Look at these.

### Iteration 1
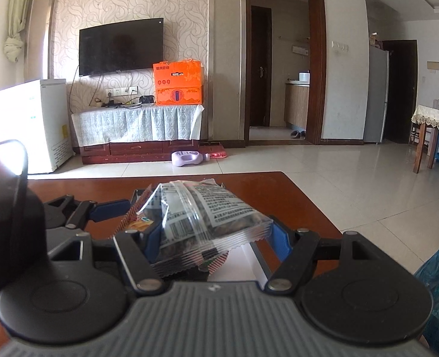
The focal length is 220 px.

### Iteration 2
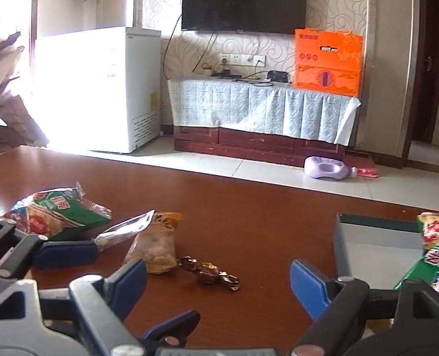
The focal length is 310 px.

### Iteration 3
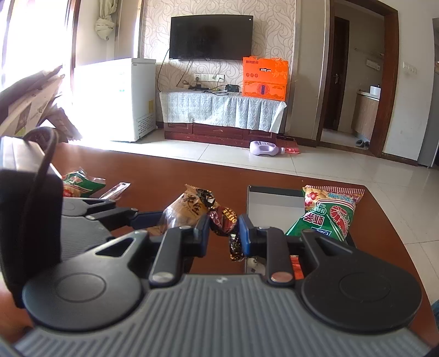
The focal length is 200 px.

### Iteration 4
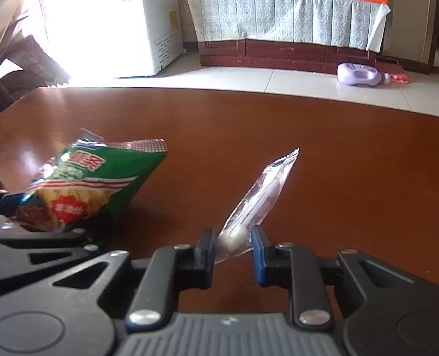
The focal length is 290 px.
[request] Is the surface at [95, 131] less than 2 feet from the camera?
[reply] Yes.
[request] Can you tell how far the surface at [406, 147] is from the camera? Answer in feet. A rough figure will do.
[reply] 1 foot.
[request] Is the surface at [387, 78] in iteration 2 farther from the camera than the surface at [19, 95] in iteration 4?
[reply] Yes.
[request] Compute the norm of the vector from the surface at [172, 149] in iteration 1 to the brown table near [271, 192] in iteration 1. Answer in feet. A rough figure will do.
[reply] 6 feet.
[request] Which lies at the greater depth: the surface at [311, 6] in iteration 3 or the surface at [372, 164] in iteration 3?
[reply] The surface at [372, 164] in iteration 3.
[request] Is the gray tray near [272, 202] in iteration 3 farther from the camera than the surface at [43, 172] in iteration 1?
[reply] No.
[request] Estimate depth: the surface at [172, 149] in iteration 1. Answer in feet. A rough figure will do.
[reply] 7 feet.
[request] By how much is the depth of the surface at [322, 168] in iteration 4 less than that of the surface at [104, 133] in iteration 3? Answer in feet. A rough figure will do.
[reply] 6 feet.
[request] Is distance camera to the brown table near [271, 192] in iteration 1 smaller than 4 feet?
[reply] Yes.
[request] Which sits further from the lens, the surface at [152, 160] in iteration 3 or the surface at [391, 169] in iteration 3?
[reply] The surface at [391, 169] in iteration 3.
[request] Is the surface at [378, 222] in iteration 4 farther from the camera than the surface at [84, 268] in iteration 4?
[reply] Yes.
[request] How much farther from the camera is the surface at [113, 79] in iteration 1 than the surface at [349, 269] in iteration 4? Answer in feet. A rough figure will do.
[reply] 7 feet.
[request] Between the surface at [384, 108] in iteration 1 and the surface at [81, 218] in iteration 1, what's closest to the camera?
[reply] The surface at [81, 218] in iteration 1.
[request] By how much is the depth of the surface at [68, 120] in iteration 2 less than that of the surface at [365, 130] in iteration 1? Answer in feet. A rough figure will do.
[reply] 2 feet.
